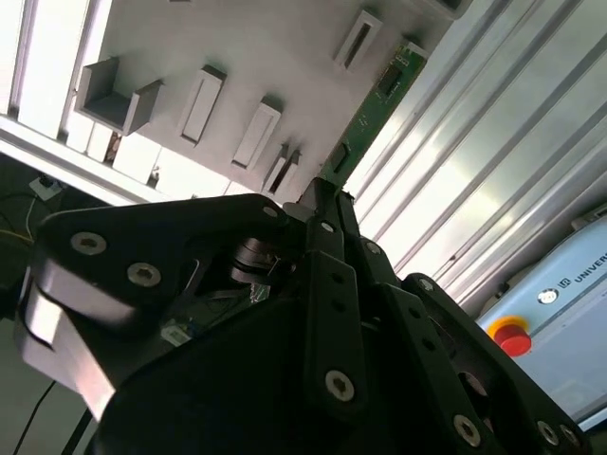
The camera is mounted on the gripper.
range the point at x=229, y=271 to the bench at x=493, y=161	10.9 in
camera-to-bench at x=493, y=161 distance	12.1 in
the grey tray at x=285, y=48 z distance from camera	10.3 in
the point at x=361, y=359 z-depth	2.8 in
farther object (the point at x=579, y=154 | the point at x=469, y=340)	the point at x=579, y=154
